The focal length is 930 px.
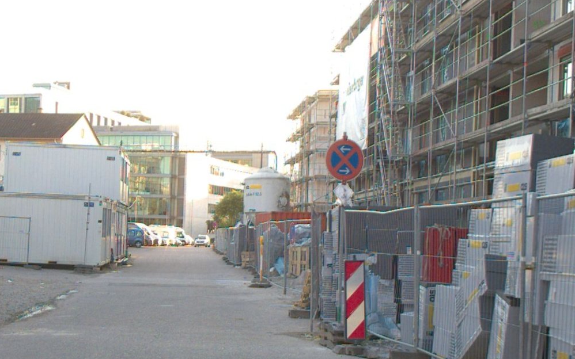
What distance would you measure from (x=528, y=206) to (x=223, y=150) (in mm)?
48329

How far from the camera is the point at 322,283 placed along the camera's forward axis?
697 inches

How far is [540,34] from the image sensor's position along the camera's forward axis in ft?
82.3

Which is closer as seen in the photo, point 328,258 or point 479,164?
point 328,258

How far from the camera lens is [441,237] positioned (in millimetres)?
15775

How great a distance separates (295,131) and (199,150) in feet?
80.3

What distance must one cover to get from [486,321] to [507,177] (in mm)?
2214

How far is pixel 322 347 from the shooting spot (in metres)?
13.4

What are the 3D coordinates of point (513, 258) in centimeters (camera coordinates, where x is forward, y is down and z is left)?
(938, 75, -220)

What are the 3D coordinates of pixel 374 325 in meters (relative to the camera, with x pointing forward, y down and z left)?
(14.46, 2.16, -1.34)

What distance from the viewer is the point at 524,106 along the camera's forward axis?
3038 cm

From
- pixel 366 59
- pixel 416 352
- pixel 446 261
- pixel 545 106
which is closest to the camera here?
pixel 416 352

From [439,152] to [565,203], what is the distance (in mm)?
27044

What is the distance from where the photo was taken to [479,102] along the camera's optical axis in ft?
109

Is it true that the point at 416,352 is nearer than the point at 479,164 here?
Yes

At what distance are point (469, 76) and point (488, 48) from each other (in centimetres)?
238

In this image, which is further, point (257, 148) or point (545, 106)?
point (257, 148)

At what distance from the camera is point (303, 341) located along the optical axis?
46.6 feet

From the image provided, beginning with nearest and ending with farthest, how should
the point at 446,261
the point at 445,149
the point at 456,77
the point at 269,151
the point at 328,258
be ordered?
the point at 446,261 < the point at 328,258 < the point at 456,77 < the point at 445,149 < the point at 269,151

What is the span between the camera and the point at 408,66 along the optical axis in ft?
136

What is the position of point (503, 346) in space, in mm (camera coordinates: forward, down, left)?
(9733, 1638, -2208)

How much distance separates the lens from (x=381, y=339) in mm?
14299

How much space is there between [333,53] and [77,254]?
27.3 metres
